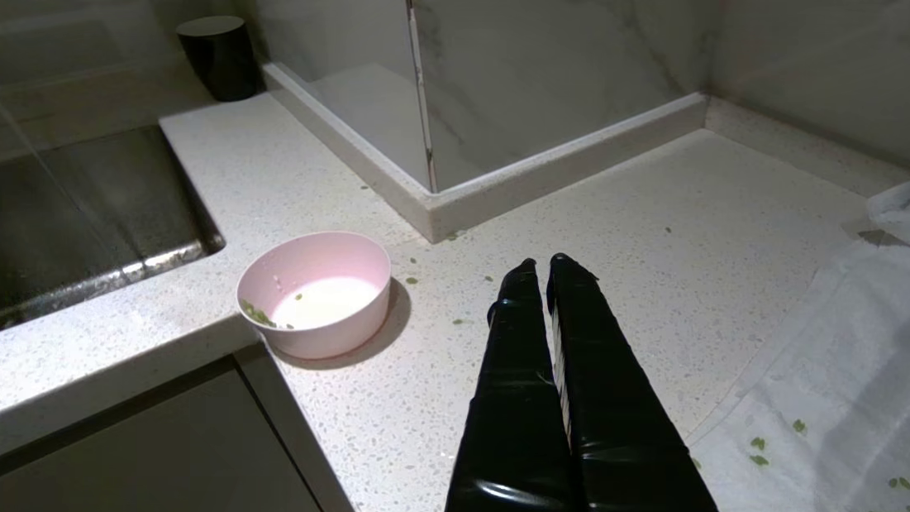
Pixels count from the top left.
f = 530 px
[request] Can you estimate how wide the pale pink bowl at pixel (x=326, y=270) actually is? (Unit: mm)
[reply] Approximately 123 mm.
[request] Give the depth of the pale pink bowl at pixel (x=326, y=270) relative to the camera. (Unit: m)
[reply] 0.480 m or so.
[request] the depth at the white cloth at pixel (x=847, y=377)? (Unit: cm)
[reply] 39.0 cm.
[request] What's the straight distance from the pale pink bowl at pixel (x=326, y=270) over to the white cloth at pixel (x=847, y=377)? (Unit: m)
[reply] approx 0.432 m
